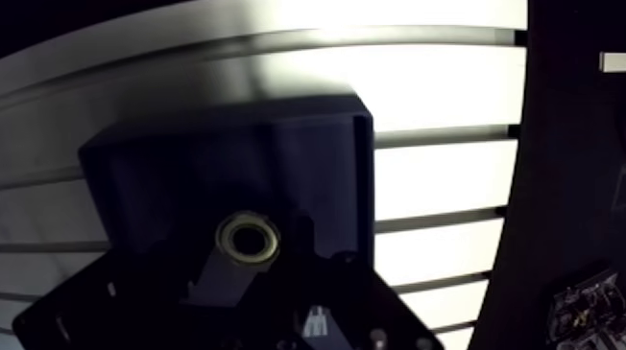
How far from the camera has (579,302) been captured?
4.867 ft

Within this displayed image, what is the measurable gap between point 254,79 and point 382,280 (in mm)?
100

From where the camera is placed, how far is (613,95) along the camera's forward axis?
3.674 feet

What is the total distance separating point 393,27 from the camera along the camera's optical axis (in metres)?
0.154

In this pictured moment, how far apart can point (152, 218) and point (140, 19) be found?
10.0 centimetres

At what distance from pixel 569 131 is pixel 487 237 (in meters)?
1.350

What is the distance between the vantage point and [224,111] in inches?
6.13

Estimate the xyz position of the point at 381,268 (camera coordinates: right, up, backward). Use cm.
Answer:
(4.0, -5.4, -20.7)

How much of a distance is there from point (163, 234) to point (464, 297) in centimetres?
19.4

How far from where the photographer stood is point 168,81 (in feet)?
0.510

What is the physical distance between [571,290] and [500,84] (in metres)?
1.983

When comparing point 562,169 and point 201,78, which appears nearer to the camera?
point 201,78

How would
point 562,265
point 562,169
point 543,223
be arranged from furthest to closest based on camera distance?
1. point 562,265
2. point 543,223
3. point 562,169

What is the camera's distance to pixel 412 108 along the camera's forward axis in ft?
0.546

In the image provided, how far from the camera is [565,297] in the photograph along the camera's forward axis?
4.988 feet

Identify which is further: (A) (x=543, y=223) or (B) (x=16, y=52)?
(A) (x=543, y=223)

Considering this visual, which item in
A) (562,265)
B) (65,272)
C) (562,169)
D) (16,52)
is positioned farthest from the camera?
(562,265)

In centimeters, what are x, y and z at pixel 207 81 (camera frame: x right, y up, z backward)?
(-4.7, 4.2, -15.7)

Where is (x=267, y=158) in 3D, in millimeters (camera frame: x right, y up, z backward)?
(-21, 7, -168)

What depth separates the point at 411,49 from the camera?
0.507 ft

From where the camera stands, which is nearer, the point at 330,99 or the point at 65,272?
the point at 330,99

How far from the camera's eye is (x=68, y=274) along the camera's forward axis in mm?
205

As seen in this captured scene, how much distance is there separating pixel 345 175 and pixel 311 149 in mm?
21
